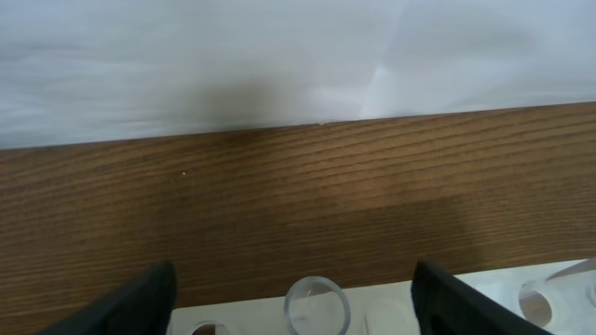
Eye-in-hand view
Prompt: Can you confirm the jaws are lined up with the test tube seen at (317, 304) to within 3.7cm? (Y/N)
Response: N.

Prompt: Would moving the gripper 4cm in its pointing direction leave it still before the test tube seen at (317, 304)? (Y/N)
Response: Y.

